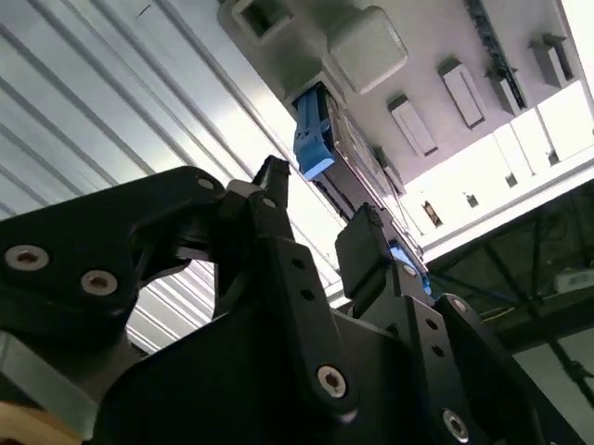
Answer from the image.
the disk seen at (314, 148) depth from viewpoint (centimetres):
18
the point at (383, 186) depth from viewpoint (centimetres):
24
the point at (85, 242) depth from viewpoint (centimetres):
7
